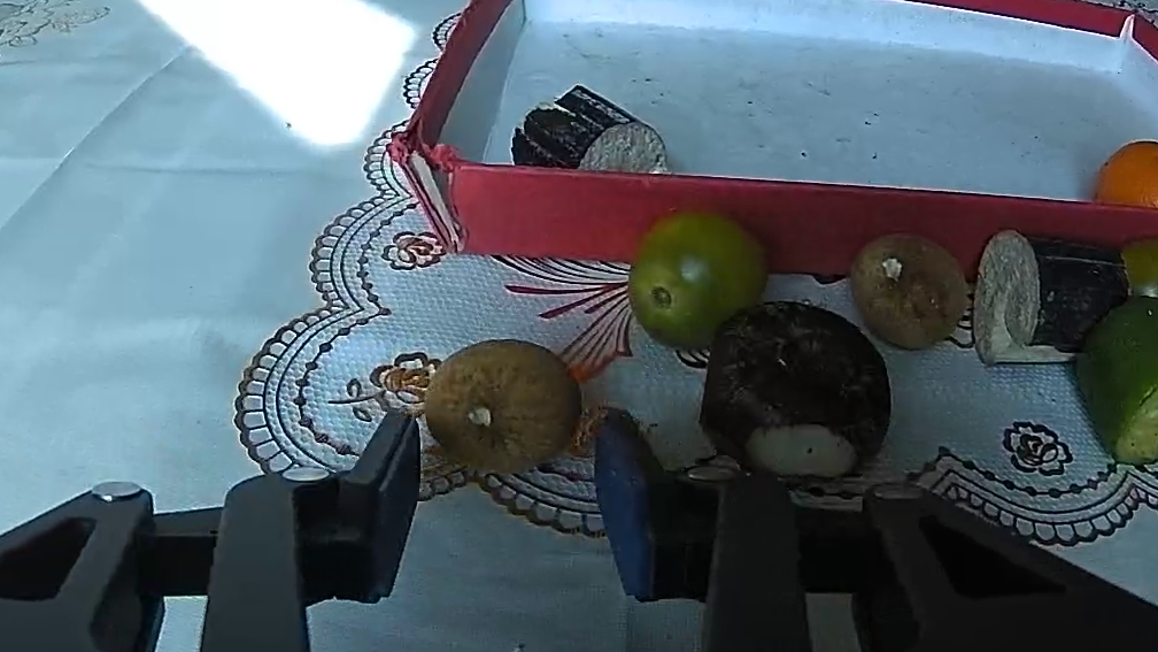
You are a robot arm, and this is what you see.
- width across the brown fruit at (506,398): 3.0 centimetres
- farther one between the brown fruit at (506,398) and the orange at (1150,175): the orange
